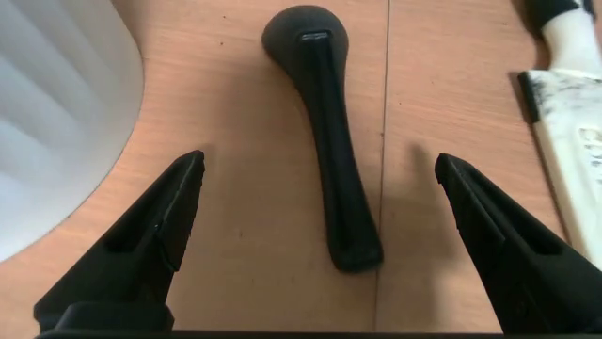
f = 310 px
The camera's distance to the knife near (564, 121) comes out to 6.9 in.
The camera's distance to the surface at (95, 202) comes out to 5.7 in.
The camera's distance to the surface at (447, 92) comes out to 7.6 in.
The camera's distance to the surface at (553, 215) comes out to 6.2 in.
The camera's distance to the surface at (68, 205) comes out to 5.4 in.
The camera's distance to the surface at (340, 278) comes out to 5.5 in.
